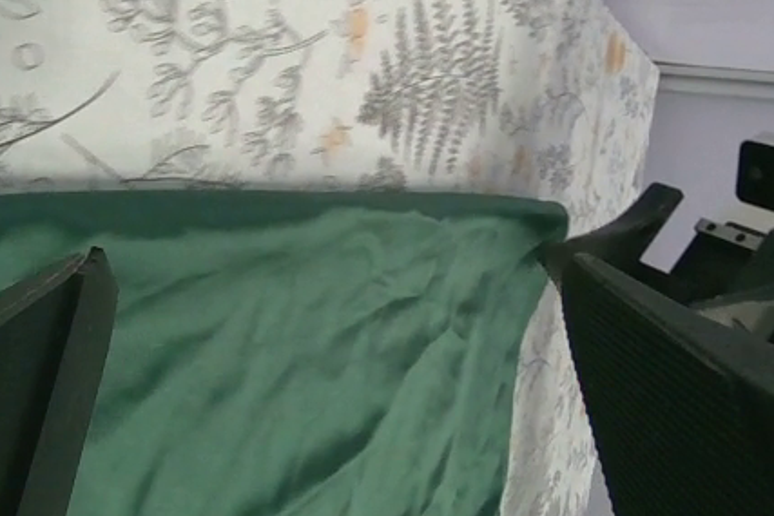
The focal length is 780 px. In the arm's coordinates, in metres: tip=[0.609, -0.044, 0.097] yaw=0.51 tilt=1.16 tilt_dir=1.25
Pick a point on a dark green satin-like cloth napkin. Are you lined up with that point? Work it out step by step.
Dark green satin-like cloth napkin: at (298, 449)
Where the gripper would land, going straight down: (69, 210)
Offset right in the picture ≈ 0.105 m
Offset up in the picture ≈ -0.122 m
Picture right, in the arm's axes = (cos(yaw), sin(yaw)) = (cos(0.51), sin(0.51)) = (0.873, 0.488)
Picture up, in the arm's axes = (-sin(yaw), cos(yaw)) = (-0.488, 0.873)
Move = offset right × picture right + offset up × picture up = 0.105 × (0.873, 0.488) + (-0.122) × (-0.488, 0.873) = (0.151, -0.055) m
Target = tip + move = (0.609, -0.044) + (0.151, -0.055) = (0.760, -0.099) m
Length of the move = √(0.151² + (-0.055)²) = 0.161 m
Lined up (within 0.02 m)? 0.161 ≥ 0.02, so no
